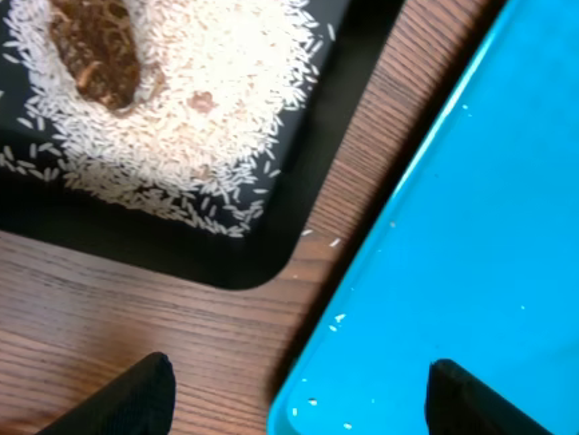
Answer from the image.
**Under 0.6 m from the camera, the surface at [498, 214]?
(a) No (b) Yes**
(b)

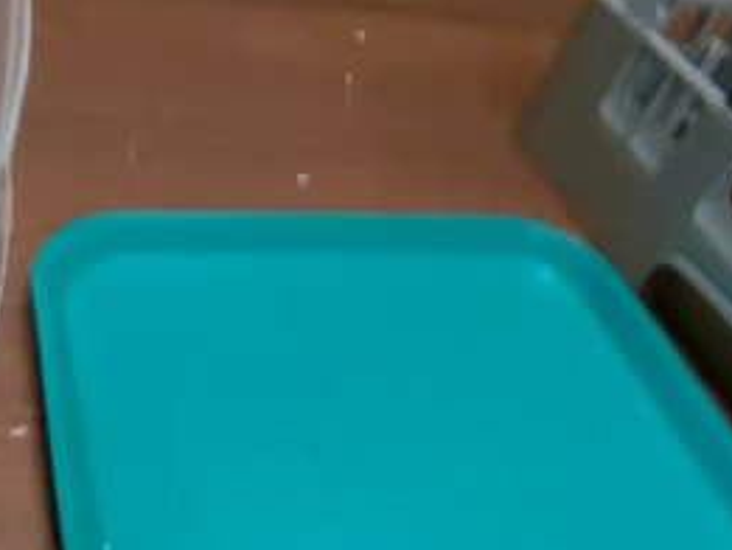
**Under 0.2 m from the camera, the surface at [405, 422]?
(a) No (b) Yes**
(a)

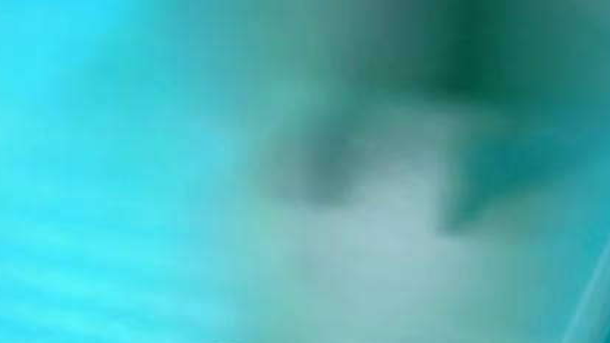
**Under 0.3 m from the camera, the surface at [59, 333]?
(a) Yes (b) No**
(a)

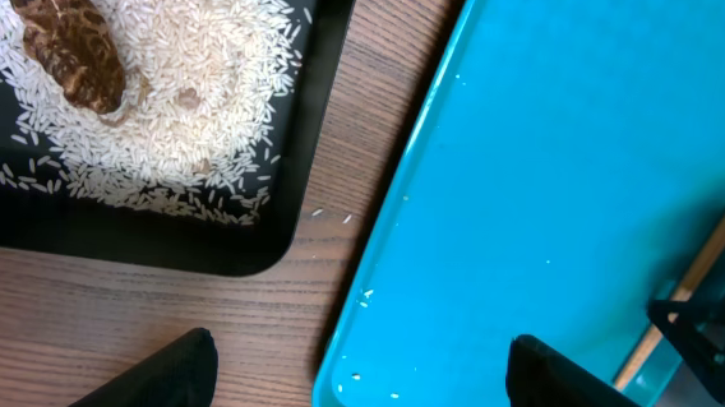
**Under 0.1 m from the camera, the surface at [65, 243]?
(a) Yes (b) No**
(b)

